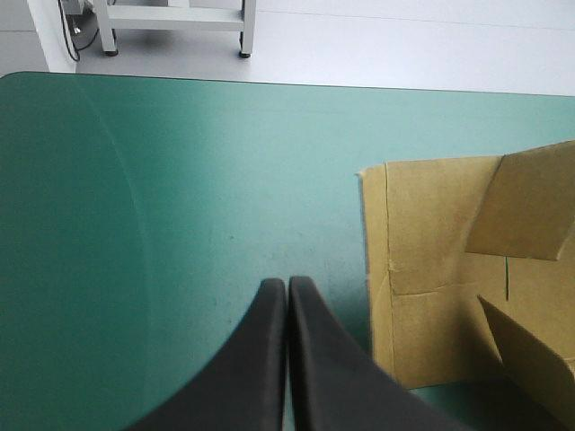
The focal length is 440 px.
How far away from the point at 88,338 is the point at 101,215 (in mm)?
119

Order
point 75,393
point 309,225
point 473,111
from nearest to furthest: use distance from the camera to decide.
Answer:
point 75,393
point 309,225
point 473,111

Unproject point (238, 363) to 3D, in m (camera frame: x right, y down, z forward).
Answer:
(-0.008, 0.029, 0.077)

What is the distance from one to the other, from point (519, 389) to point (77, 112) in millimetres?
513

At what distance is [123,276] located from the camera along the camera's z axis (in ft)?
1.26

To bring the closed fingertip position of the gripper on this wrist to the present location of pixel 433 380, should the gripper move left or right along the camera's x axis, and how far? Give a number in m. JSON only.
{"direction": "right", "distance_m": 0.119}

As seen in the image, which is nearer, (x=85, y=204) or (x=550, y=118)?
(x=85, y=204)

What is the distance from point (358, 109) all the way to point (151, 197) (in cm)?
29.2

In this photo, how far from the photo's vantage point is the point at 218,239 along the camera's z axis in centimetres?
42.3

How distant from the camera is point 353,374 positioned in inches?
2.86

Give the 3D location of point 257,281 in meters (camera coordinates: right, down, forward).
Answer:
(-0.024, 0.079, 0.399)

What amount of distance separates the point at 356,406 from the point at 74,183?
437 millimetres

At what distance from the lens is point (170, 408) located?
0.210 ft

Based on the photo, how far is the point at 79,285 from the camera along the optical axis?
37.3 cm

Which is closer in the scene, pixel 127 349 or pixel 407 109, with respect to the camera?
pixel 127 349

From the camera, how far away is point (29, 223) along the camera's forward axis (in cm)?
40.4

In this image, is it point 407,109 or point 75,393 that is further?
point 407,109

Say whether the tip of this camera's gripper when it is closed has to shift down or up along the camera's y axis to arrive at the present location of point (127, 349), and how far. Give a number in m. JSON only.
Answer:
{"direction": "down", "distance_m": 0.089}

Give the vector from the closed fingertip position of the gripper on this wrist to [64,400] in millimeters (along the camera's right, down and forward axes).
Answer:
(-156, 115, 197)

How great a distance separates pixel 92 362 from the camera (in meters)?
0.34

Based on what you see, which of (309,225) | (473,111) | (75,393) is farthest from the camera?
(473,111)

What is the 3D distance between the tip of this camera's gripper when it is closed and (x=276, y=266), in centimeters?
29.4

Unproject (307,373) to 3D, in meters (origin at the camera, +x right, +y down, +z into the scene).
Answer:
(0.004, 0.030, 0.074)

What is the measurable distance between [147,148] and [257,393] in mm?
449

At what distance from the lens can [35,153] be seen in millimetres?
457

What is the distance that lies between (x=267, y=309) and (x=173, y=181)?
1.251ft

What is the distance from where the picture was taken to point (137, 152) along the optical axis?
0.48 metres
